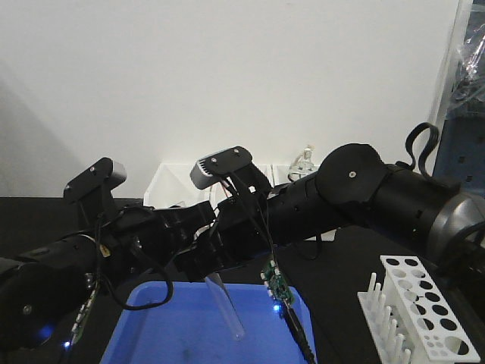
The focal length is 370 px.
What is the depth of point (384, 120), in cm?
100.4
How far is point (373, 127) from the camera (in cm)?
100.8
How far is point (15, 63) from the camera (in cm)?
94.4
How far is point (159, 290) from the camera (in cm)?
72.2
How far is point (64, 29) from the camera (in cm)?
91.9
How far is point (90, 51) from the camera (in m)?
0.941
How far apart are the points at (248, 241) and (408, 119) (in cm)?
79.8
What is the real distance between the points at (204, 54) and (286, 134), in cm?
29.8
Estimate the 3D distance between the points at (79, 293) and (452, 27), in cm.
97.2
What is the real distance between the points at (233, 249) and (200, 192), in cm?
70.7
